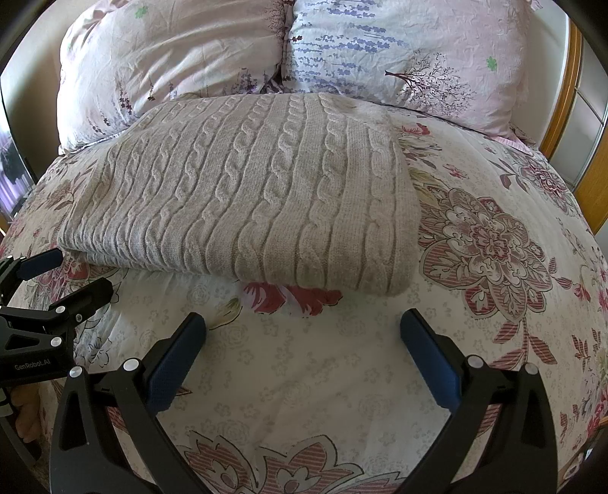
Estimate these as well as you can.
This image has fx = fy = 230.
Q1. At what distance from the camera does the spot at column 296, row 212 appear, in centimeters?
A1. Close to 10.0 centimetres.

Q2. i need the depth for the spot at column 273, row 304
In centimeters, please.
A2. Around 11.1 centimetres.

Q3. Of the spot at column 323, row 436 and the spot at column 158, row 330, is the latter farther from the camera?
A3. yes

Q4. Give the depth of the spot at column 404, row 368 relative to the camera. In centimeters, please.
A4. 8.7 centimetres or so.

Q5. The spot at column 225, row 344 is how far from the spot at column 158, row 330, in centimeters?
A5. About 3.9 centimetres, straight-line.

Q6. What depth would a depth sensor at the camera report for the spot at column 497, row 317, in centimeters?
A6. Looks like 10.1 centimetres.

